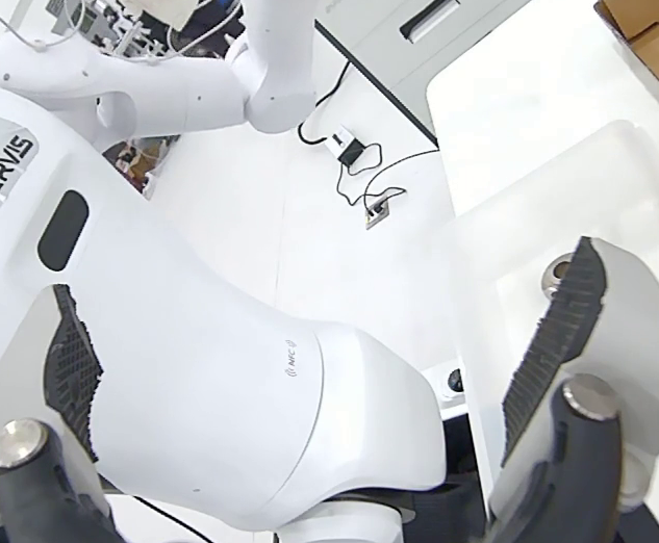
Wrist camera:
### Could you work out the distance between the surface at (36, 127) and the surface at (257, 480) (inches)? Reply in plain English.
The real-world distance between the surface at (36, 127) and the surface at (257, 480) is approximately 13.1 in.

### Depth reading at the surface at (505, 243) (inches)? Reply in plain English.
By my estimate, the surface at (505, 243) is 19.8 in from the camera.

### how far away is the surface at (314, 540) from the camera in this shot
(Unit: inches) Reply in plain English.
The distance between the camera and the surface at (314, 540) comes out to 19.5 in.

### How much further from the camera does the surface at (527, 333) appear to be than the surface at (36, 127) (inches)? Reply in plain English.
The depth gap between the surface at (36, 127) and the farther surface at (527, 333) is 5.0 in.

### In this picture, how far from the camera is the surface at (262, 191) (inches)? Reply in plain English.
The depth of the surface at (262, 191) is 112.0 in.

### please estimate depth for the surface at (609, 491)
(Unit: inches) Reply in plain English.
From the viewpoint of this photo, the surface at (609, 491) is 2.6 in away.

